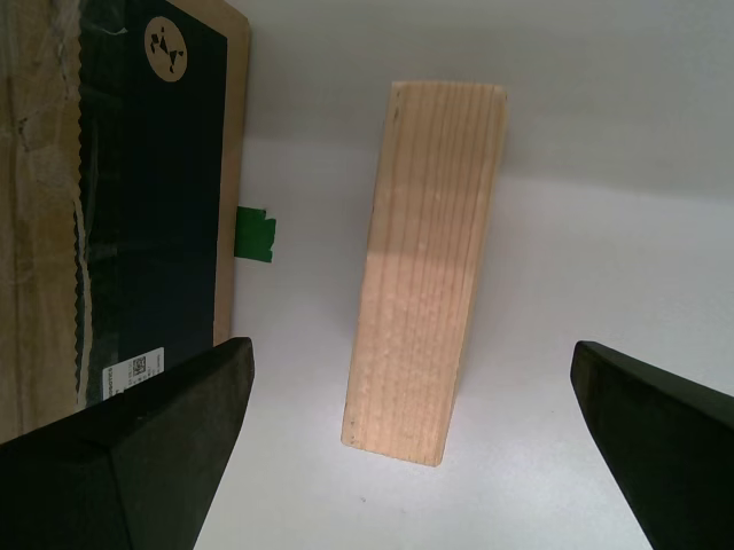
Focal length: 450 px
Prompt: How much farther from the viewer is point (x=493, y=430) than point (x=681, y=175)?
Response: The depth gap between point (x=681, y=175) and the farther point (x=493, y=430) is 3.3 cm.

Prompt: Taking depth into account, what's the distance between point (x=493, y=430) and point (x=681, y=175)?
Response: Straight-line distance, point (x=493, y=430) to point (x=681, y=175): 13.2 cm.

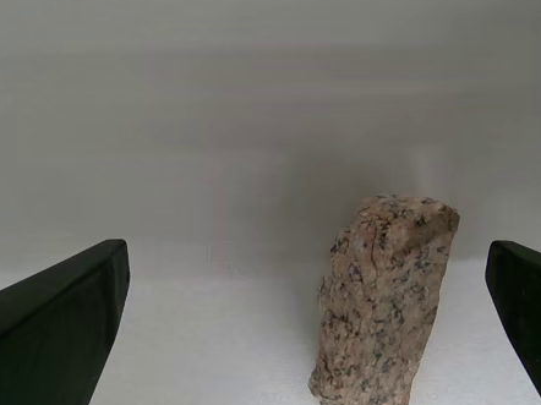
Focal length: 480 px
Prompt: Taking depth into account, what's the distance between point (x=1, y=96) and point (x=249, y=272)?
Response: Straight-line distance, point (x=1, y=96) to point (x=249, y=272): 8.3 cm.

